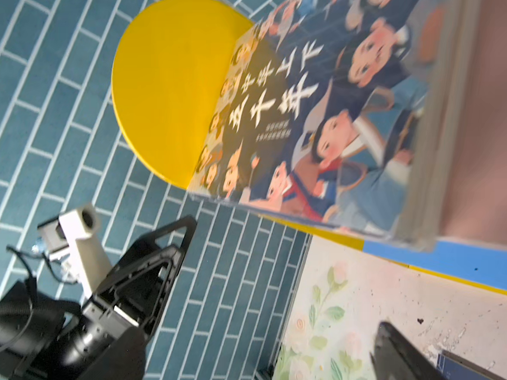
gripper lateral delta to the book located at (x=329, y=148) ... Right: 4.1 cm
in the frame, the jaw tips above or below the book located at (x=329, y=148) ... Below
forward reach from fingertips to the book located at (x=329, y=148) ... 7.7 cm
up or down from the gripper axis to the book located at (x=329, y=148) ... Up
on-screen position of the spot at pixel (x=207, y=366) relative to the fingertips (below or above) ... Below
